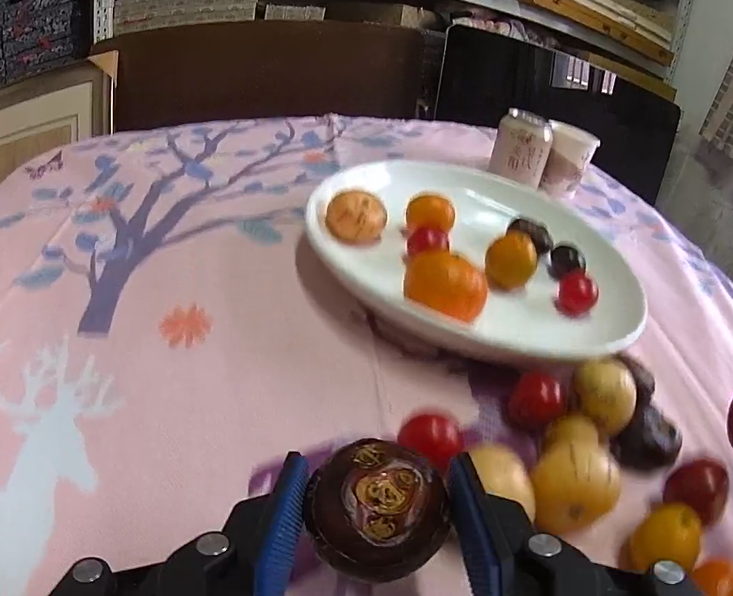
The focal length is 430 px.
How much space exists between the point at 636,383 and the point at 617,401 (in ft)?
0.140

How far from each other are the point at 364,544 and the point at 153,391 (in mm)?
147

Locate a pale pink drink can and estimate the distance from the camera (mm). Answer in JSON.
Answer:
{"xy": [520, 147], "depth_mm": 443}

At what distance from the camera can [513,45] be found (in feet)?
3.254

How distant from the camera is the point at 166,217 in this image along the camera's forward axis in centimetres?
32.4

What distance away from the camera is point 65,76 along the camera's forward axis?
789mm

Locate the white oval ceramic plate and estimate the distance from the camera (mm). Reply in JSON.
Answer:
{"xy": [612, 312], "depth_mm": 274}

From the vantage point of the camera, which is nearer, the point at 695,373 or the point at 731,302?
the point at 695,373

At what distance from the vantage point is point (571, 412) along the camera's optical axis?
0.197m

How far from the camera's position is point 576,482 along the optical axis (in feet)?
0.462

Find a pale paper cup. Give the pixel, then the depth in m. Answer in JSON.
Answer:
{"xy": [572, 158], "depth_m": 0.456}

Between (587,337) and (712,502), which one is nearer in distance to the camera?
(712,502)

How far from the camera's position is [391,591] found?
134mm

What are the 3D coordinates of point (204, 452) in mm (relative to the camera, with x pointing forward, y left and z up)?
(171, 73, -67)

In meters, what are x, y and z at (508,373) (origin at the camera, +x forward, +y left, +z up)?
(0.233, -0.082, -0.042)

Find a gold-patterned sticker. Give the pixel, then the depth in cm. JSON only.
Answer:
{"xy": [378, 511], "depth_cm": 9.8}

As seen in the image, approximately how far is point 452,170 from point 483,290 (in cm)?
20.6

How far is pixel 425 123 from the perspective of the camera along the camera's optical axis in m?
0.631

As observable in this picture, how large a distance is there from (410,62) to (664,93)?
99.1 centimetres

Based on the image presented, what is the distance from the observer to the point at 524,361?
0.209 metres

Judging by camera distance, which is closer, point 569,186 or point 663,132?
point 569,186
